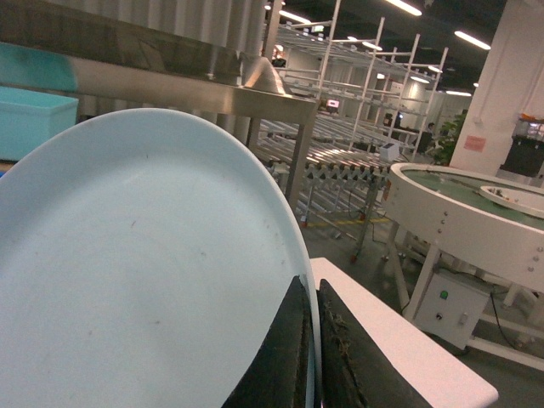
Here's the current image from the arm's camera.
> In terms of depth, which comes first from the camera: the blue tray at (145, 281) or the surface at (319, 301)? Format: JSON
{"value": "surface at (319, 301)"}
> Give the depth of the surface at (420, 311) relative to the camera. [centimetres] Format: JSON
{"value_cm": 172.8}
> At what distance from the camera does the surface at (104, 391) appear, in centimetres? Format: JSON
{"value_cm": 11.9}
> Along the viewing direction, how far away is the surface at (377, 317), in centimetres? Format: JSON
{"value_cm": 70.6}
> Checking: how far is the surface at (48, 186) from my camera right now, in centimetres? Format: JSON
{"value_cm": 15.0}
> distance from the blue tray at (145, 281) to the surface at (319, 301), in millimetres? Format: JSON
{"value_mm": 75}
